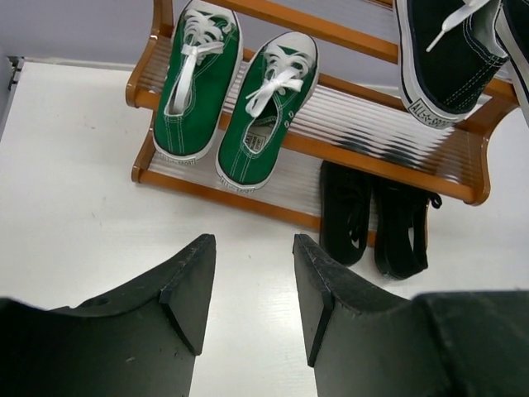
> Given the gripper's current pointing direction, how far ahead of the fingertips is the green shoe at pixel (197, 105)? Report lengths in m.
0.222 m.
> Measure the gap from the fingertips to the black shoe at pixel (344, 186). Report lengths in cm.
36.9 cm.
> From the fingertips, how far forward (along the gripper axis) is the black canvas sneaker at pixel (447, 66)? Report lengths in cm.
16.0 cm.
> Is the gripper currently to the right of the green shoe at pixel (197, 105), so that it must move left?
Yes.
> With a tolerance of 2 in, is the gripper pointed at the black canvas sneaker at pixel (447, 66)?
No.
